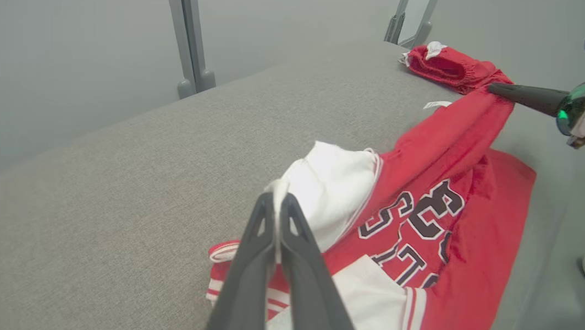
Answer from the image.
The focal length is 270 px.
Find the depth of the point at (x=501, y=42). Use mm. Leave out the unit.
905
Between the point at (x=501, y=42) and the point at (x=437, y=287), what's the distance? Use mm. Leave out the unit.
1021
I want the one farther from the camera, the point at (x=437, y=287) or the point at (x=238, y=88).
point at (x=238, y=88)
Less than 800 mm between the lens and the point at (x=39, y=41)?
Yes
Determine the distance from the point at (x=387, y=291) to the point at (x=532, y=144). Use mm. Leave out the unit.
376
